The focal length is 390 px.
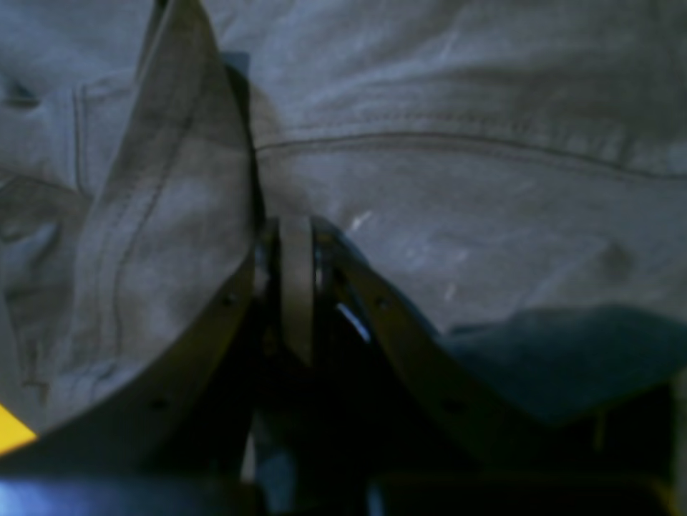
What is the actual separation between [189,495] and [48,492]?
1.3 centimetres

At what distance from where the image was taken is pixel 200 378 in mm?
60

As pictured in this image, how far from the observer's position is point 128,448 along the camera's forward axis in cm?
4.6

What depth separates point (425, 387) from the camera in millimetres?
63

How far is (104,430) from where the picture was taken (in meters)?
0.049

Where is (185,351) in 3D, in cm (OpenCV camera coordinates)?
(-2.8, 1.6, 6.6)

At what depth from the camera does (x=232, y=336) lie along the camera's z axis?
0.071 meters

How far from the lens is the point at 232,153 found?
0.126 meters

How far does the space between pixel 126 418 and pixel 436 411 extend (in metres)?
0.044

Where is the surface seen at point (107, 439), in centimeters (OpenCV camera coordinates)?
(-3.0, 2.3, 4.7)

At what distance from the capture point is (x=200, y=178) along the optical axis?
0.125 metres

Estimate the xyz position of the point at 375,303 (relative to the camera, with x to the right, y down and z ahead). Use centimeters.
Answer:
(0.6, 0.9, 8.2)

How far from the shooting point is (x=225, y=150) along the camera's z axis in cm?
12.6

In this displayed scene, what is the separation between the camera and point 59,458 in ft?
0.144
